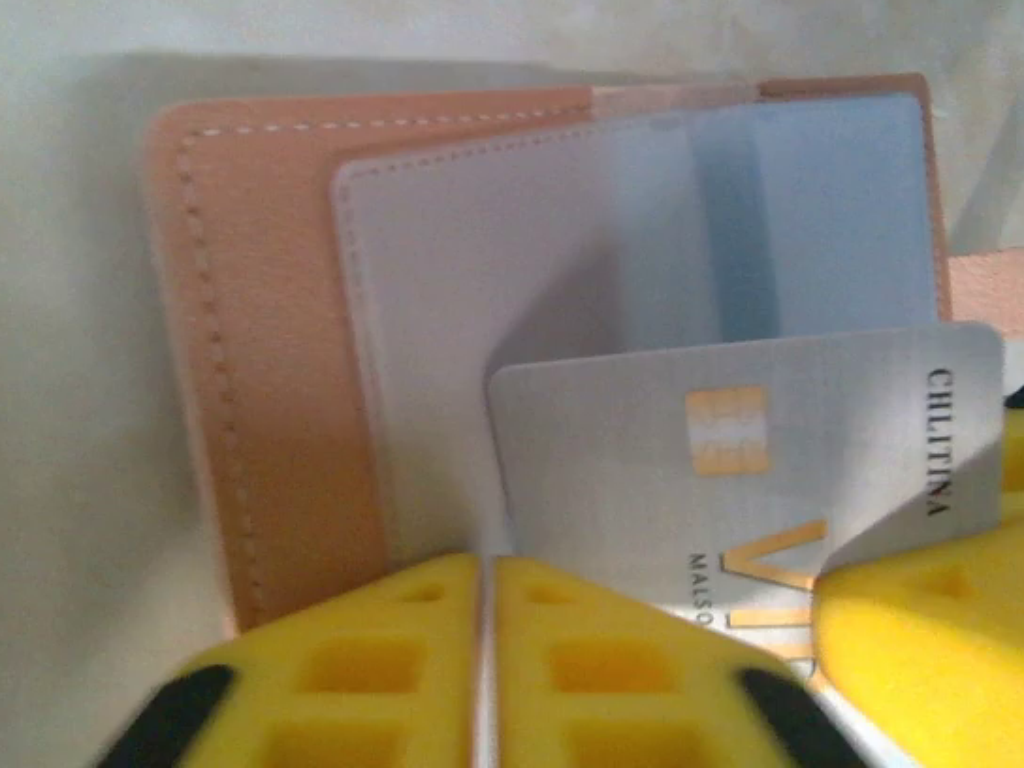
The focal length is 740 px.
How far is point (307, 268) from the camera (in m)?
0.08
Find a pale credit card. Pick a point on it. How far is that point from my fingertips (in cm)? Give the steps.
Where the fingertips would meet: pixel (483, 592), depth ≈ 9.4 cm
Pale credit card: pixel (701, 480), depth ≈ 8.4 cm
Ahead = object depth - fingertip depth = 8.4 - 9.4 = -1.0 cm
Right of the fingertips ≈ 2.5 cm
Down from the fingertips ≈ -1.6 cm
Distance = √(ahead² + right² + down²) = √((-1.0)² + 2.5² + (-1.6)²) = 3.1 cm
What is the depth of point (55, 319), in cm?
7.1
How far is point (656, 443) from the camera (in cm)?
8.3
